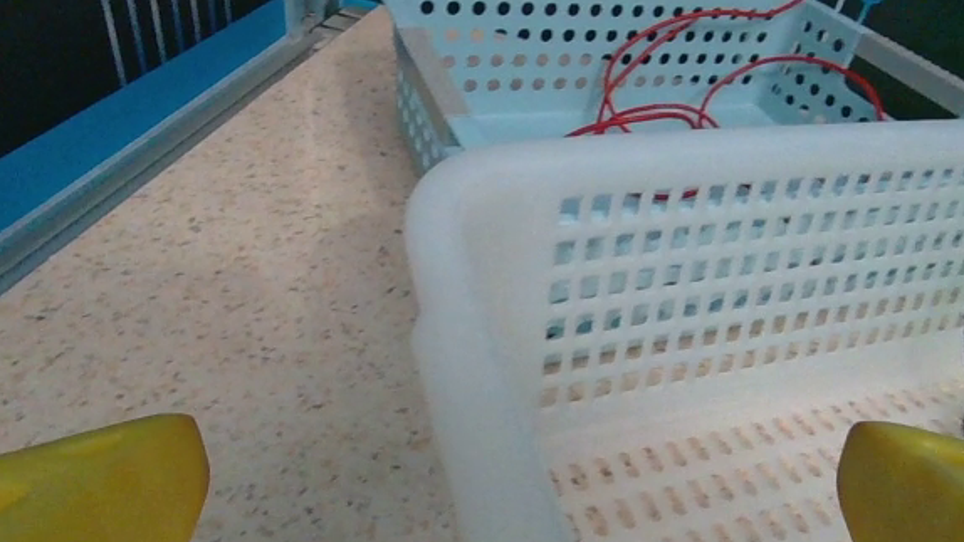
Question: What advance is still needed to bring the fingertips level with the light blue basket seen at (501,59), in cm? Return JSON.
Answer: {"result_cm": 31.0}

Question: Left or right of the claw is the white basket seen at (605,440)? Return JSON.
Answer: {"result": "right"}

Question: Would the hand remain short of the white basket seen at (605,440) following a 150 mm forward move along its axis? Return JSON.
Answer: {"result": false}

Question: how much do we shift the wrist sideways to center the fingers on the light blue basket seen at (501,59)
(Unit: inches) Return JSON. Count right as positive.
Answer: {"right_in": -0.5}

